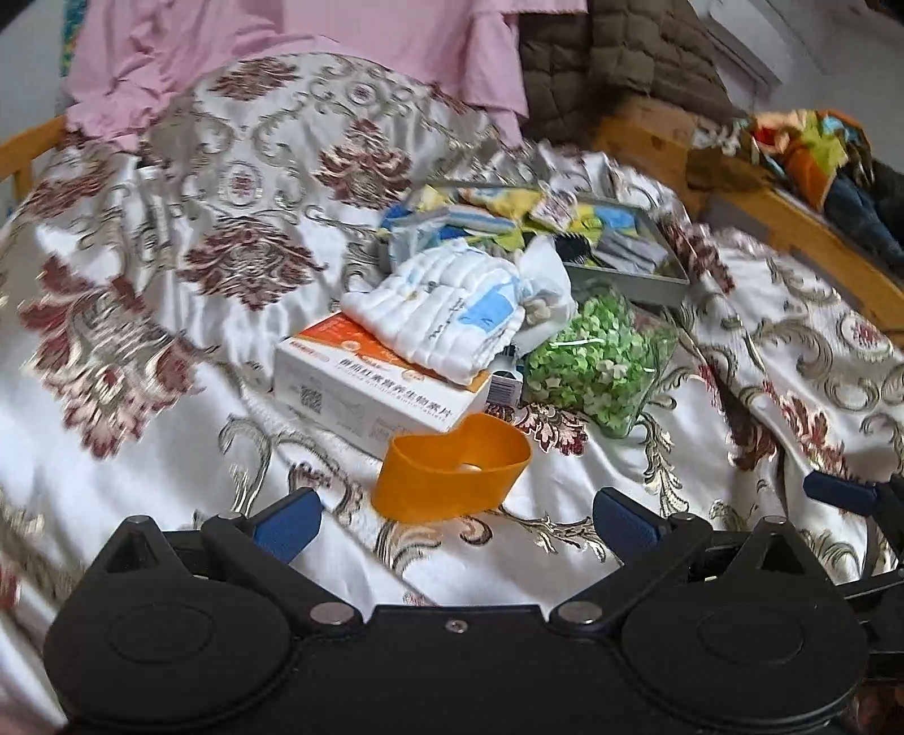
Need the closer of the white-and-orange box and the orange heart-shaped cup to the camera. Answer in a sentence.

The closer one is the orange heart-shaped cup.

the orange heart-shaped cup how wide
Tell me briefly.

Looks like 5.0 cm.

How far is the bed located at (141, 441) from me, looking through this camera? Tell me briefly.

Looks like 18.3 cm.

